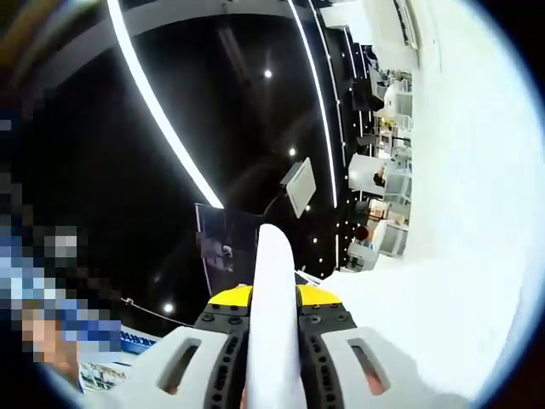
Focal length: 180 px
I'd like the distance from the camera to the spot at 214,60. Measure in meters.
I'd estimate 1.735 meters.
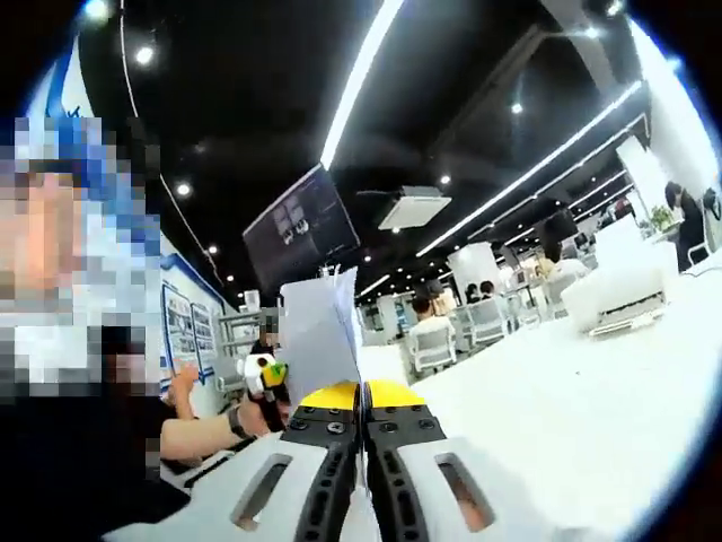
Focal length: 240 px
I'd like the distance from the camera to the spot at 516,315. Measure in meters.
I'd estimate 2.809 meters.
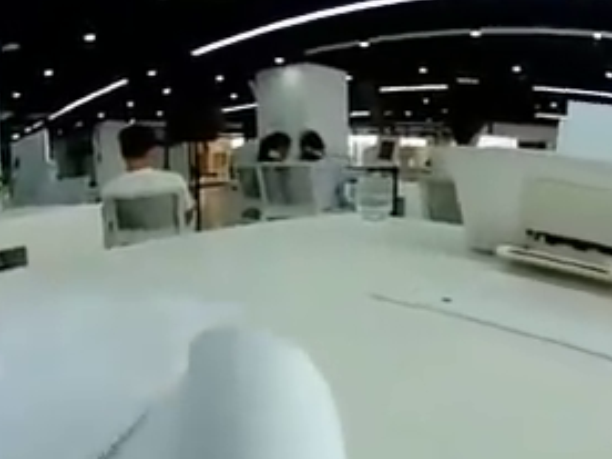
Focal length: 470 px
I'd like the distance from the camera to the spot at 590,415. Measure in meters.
I'd estimate 0.189 meters.
